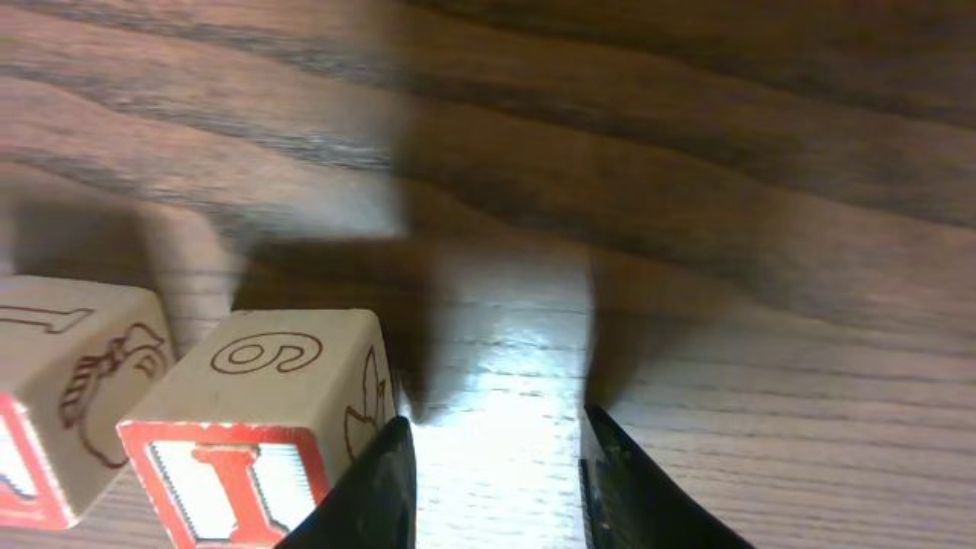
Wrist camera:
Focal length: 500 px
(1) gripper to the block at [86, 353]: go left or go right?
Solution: Left.
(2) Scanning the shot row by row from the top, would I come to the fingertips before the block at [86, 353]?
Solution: No.
